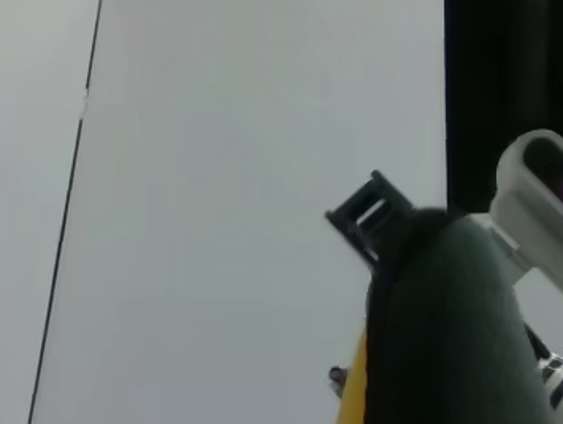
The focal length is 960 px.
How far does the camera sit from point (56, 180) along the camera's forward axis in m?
0.907

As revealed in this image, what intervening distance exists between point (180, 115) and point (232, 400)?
0.301m

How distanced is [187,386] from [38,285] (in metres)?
0.164

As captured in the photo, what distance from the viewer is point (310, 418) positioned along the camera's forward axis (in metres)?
0.822

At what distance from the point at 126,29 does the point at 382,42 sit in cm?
26.6

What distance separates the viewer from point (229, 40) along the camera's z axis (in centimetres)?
100.7

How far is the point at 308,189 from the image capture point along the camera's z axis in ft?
3.032

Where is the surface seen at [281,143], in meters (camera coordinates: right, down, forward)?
(0.000, -0.066, 0.948)

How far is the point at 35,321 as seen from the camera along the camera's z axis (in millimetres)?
851

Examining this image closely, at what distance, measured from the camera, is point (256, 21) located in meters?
1.015

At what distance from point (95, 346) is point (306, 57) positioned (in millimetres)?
362

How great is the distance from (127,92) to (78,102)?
0.052m

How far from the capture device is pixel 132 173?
3.084 ft

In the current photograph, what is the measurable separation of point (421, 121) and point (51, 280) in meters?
0.384

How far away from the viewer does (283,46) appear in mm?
999

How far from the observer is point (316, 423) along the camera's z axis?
0.820 meters

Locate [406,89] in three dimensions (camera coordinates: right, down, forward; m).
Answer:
(0.121, -0.119, 0.969)

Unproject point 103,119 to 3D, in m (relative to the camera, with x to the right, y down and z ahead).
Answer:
(-0.178, -0.093, 0.968)
